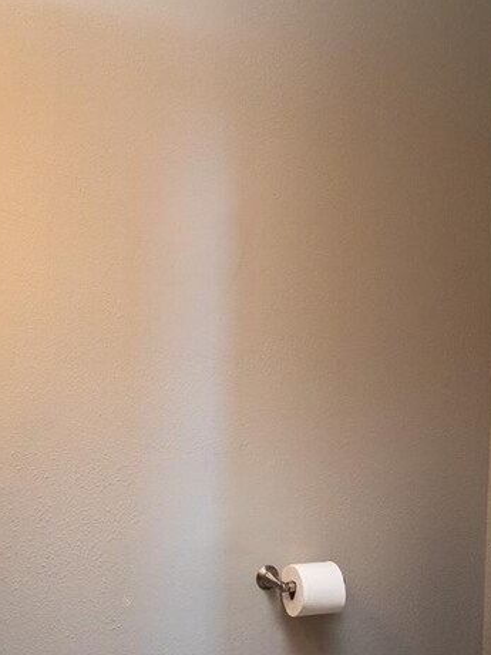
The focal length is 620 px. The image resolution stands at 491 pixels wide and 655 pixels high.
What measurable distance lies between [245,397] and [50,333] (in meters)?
0.48

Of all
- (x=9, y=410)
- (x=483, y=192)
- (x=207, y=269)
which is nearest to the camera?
(x=9, y=410)

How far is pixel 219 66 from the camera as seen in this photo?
154 centimetres

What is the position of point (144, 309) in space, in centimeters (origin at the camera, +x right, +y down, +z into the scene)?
(-23, -4, 139)

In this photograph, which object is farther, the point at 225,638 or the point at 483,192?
the point at 483,192

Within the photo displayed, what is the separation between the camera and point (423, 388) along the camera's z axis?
5.62 feet

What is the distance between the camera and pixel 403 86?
178 centimetres

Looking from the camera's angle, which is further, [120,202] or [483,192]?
[483,192]

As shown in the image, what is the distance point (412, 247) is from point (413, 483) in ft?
2.05

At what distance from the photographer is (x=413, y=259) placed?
1.74 metres

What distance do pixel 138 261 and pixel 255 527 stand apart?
0.68 m

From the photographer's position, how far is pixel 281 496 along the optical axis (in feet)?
4.89

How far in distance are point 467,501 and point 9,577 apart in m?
1.23

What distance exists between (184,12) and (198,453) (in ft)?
3.28

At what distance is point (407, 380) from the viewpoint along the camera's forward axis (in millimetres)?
1694

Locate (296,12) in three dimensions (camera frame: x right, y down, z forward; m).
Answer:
(0.11, -0.74, 1.65)

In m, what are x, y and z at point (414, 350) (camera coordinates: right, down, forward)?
(0.44, 0.07, 1.71)

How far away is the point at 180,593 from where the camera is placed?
4.43 feet

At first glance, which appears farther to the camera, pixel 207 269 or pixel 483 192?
pixel 483 192

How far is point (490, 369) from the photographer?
1.81 m

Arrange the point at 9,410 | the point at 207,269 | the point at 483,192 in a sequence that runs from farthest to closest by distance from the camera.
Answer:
the point at 483,192, the point at 207,269, the point at 9,410

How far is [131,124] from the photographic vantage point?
1422mm

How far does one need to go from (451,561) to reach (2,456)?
123 cm
